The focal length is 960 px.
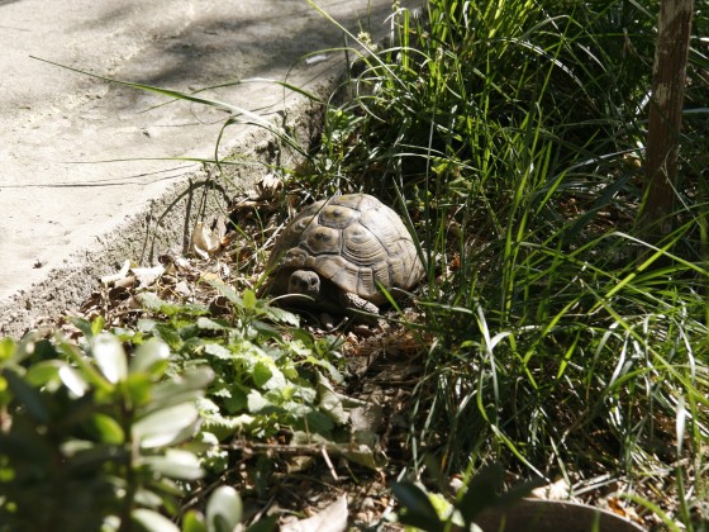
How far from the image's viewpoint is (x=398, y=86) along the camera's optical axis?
170 inches

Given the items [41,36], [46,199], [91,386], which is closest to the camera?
[91,386]

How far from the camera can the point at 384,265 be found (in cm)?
381

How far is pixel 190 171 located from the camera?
396 centimetres

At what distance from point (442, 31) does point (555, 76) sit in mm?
567

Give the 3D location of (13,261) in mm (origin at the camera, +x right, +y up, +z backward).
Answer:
(-1195, 16, -3339)

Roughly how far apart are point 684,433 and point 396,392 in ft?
2.85

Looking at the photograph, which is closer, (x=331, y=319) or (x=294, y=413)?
(x=294, y=413)

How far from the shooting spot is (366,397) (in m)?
3.05

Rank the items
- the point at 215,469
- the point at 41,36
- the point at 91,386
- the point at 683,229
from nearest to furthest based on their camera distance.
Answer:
the point at 91,386, the point at 215,469, the point at 683,229, the point at 41,36

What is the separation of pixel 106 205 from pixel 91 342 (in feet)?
3.87

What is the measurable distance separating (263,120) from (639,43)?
172 cm

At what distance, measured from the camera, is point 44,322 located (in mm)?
3242

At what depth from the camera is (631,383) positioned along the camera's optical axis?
2767 mm

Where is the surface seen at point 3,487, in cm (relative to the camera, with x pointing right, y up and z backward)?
(-56, -35, -151)

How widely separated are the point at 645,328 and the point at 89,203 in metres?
2.14

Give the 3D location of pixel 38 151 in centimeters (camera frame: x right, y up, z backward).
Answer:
(-134, 49, -404)

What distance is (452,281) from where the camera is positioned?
317 centimetres

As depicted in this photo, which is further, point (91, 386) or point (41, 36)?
point (41, 36)

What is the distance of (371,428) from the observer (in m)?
2.86

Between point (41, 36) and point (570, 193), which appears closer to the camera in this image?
point (570, 193)

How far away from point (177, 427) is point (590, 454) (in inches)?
61.3

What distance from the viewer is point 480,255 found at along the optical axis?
10.3 ft
